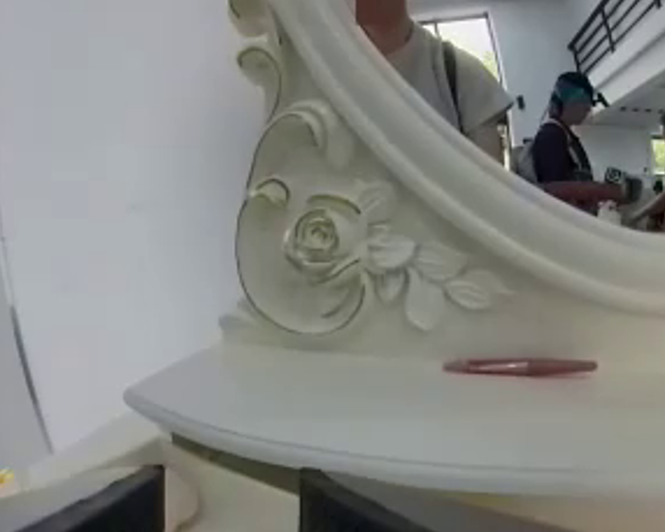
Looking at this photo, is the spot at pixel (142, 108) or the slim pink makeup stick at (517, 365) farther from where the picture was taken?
the spot at pixel (142, 108)
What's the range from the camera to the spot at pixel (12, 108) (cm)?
about 58.1 centimetres
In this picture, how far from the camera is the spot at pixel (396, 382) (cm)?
about 24.1 centimetres
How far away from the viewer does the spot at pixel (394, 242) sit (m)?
about 0.268 metres
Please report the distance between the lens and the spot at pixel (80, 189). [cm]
about 51.1 centimetres
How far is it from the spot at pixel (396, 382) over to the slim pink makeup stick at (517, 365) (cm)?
about 8.7 centimetres
